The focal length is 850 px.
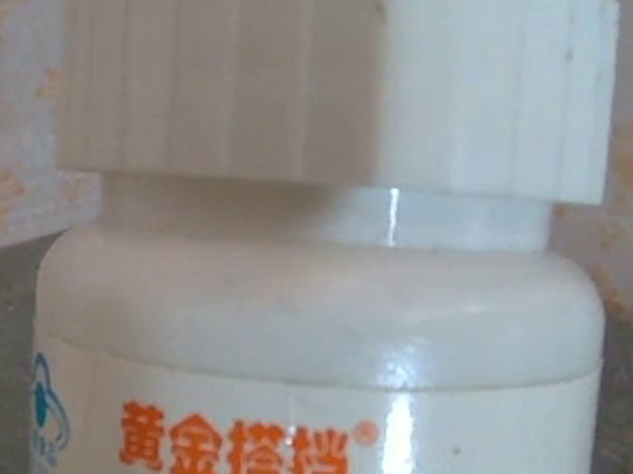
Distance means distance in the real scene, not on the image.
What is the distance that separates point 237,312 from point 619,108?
25.39 inches

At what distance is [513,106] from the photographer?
0.051 m

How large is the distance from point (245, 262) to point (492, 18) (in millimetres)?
20

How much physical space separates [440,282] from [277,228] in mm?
10

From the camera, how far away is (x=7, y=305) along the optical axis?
1.566 feet

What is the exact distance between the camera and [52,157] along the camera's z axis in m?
0.561

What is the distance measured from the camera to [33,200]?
1.838ft

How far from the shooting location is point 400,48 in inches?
1.87

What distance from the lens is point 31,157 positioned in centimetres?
54.7

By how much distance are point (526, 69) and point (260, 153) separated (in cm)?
1.7

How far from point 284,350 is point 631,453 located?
441 mm

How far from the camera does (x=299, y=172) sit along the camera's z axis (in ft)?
0.157

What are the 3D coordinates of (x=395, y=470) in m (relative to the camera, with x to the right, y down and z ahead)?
(0.005, 0.013, 0.048)

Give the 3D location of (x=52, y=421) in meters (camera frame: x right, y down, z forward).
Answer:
(-0.017, 0.012, 0.055)

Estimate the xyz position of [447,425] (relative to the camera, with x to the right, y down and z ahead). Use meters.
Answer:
(0.008, 0.011, 0.049)

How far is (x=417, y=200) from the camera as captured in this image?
5.0 cm

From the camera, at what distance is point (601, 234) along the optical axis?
0.673 metres
